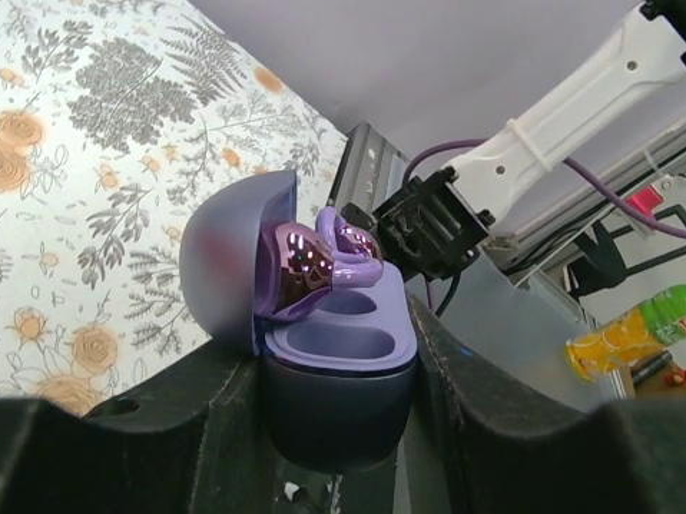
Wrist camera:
Q1. What's the range from the camera to point (516, 215)? (in cm)
A1. 81.6

Q2. dist point (662, 307) to point (516, 215)? (in cm)
A2. 22.4

Q3. If you measured from the camera, would point (49, 15) or point (275, 262) be closer?
A3. point (275, 262)

Q4. Can you tell me which is farther away, point (215, 226) or point (106, 186)?
A4. point (106, 186)

Q5. Distance of point (215, 226) relative to point (106, 186)? (in cm)
A5. 35.9

